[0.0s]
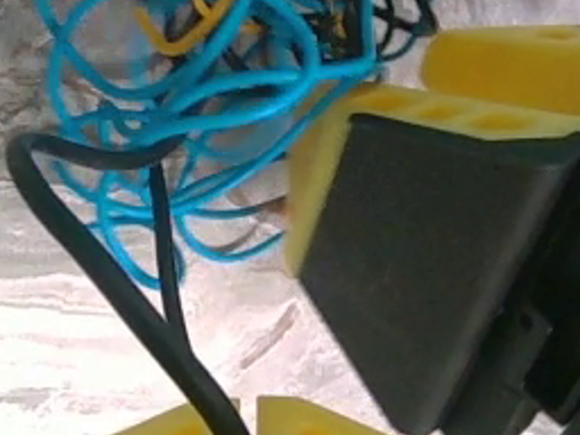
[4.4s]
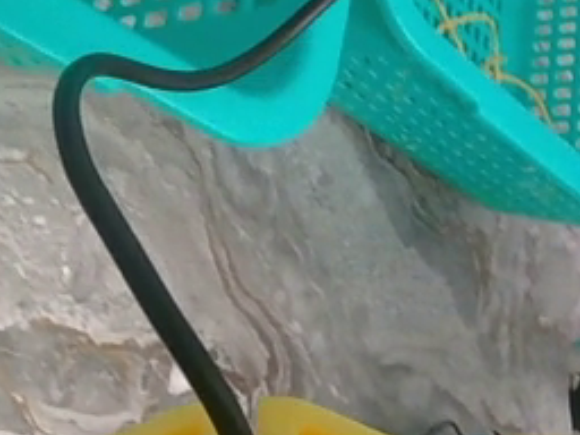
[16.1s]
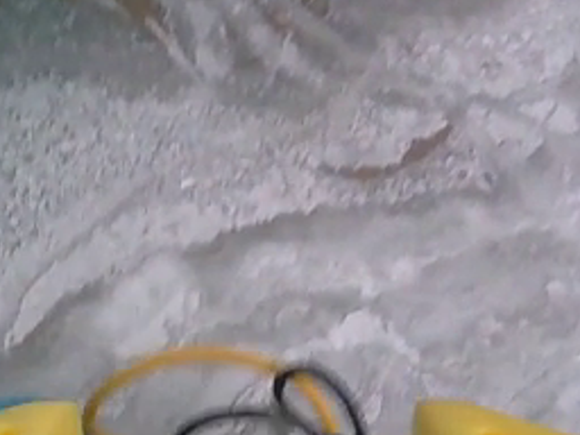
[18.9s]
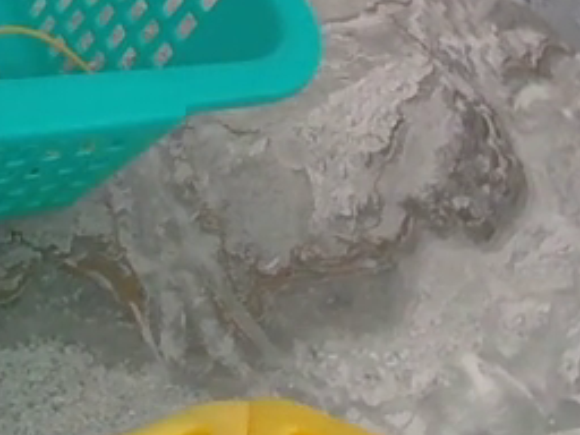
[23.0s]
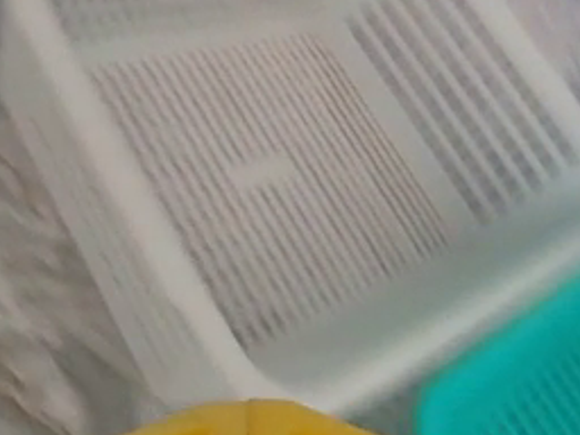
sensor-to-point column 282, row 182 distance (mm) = 523
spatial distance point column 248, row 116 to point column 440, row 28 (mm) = 155
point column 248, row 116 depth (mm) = 535
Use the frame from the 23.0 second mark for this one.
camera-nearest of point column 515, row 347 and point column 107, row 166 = point column 107, row 166
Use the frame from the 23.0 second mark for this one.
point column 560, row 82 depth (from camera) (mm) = 571
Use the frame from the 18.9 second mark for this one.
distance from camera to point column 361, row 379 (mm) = 333
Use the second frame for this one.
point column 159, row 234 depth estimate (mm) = 325
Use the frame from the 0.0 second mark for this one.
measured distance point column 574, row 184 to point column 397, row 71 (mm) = 125
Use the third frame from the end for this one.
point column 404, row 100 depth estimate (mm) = 225
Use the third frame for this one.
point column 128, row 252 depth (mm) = 178
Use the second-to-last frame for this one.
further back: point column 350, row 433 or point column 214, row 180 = point column 214, row 180
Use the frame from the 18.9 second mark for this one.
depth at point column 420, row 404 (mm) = 339
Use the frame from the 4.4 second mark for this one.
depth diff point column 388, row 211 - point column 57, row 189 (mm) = 126
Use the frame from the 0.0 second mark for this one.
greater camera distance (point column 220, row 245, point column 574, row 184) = point column 220, row 245
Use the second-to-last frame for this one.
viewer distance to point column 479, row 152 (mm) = 454
